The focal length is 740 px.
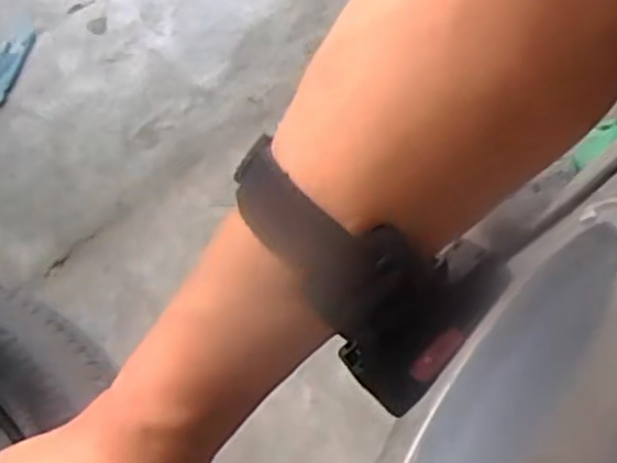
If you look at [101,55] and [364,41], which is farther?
[101,55]

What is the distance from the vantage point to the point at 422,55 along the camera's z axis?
20.8 centimetres

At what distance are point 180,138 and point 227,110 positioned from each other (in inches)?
3.00

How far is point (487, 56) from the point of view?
209mm

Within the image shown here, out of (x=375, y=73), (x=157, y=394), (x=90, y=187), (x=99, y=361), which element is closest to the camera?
(x=375, y=73)

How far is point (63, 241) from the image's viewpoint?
979 millimetres

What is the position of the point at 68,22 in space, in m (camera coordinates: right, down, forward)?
(-0.344, -0.300, 1.060)

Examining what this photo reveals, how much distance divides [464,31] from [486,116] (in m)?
0.026

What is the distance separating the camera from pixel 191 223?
39.61 inches

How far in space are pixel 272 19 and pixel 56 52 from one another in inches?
12.23

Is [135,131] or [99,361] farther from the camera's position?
[135,131]

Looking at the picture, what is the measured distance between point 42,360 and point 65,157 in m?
0.335

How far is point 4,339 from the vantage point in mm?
767

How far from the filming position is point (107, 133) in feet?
3.342

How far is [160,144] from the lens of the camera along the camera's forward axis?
1036 millimetres

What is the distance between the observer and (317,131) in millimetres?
222

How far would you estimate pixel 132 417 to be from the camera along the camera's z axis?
0.235 m

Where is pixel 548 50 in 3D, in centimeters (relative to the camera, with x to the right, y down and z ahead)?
(6.8, -5.1, 21.0)

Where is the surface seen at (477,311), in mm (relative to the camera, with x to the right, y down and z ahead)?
(63, 30, 274)

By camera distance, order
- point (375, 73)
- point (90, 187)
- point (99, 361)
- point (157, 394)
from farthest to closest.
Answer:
1. point (90, 187)
2. point (99, 361)
3. point (157, 394)
4. point (375, 73)

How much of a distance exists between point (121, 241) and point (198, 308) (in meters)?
0.786

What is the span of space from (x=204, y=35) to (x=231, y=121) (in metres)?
0.129

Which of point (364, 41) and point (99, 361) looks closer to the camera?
point (364, 41)
